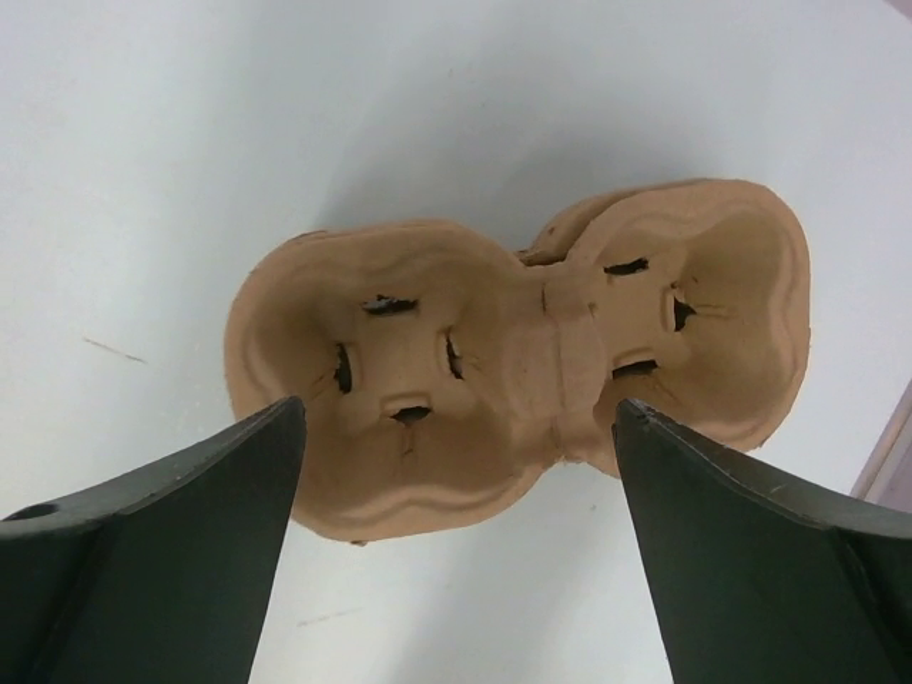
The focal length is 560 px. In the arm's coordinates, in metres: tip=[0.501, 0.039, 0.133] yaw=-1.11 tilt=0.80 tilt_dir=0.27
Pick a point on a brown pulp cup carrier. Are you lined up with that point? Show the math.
Brown pulp cup carrier: pixel (458, 364)
Going straight down, the gripper lands at: (426, 370)
Gap right in the picture ≈ 0.013 m
Gap up in the picture ≈ 0.003 m
Picture right, in the arm's axes = (cos(yaw), sin(yaw)) = (cos(-1.11), sin(-1.11)) = (0.445, -0.896)
Picture up, in the arm's axes = (-sin(yaw), cos(yaw)) = (0.896, 0.445)
Move = gap right × picture right + gap up × picture up = 0.013 × (0.445, -0.896) + 0.003 × (0.896, 0.445) = (0.008, -0.010) m
Target = tip + move = (0.501, 0.039) + (0.008, -0.010) = (0.509, 0.029) m
Distance to move = √(0.008² + (-0.010)²) = 0.013 m
Lined up (within 0.02 m)? 0.013 < 0.02, so yes
